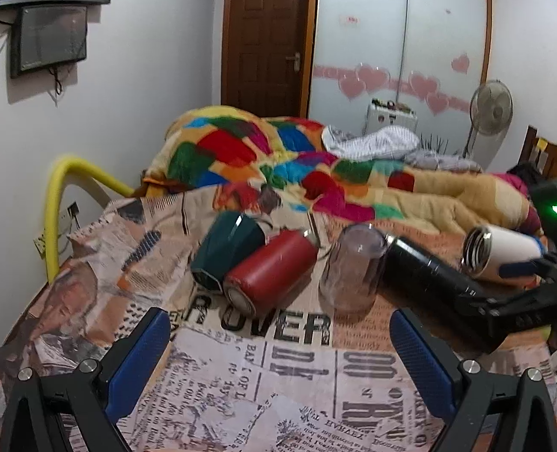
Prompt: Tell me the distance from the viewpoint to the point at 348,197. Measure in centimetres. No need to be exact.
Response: 70 cm

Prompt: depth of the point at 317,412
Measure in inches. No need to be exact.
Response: 8 in

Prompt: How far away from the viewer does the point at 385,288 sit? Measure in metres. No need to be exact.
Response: 0.32 m

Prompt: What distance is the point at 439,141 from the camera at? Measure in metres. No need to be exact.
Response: 1.91 m

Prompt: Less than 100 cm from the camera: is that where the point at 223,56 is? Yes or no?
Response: no

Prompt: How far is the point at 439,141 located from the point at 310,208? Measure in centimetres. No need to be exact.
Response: 199 cm

